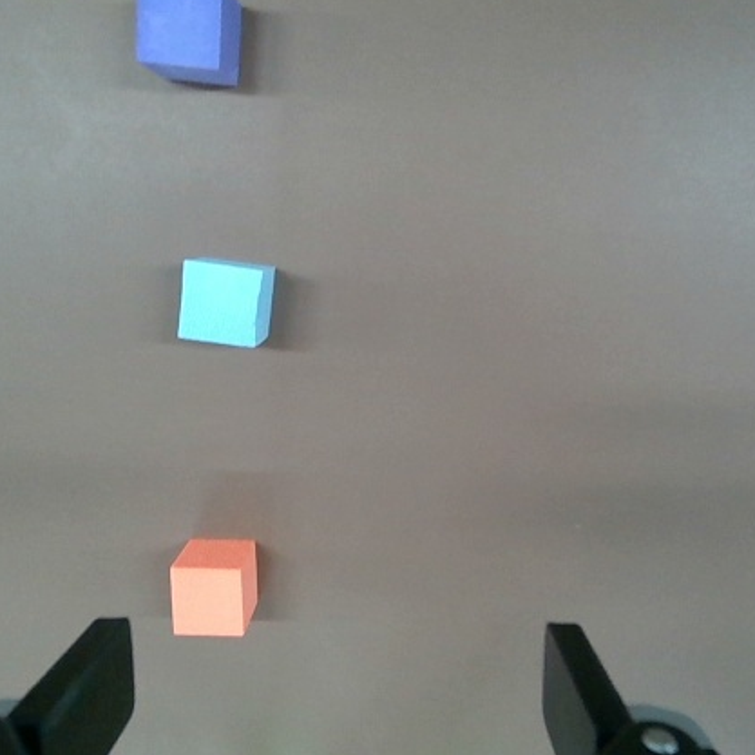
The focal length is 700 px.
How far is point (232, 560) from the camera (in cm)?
60.5
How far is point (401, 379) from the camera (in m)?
0.607
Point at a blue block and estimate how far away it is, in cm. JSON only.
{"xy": [227, 301], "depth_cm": 52.6}
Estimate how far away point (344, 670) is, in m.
0.668
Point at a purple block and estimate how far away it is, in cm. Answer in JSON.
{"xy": [189, 29], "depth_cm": 49.1}
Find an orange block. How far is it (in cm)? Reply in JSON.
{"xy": [216, 589], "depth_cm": 58.7}
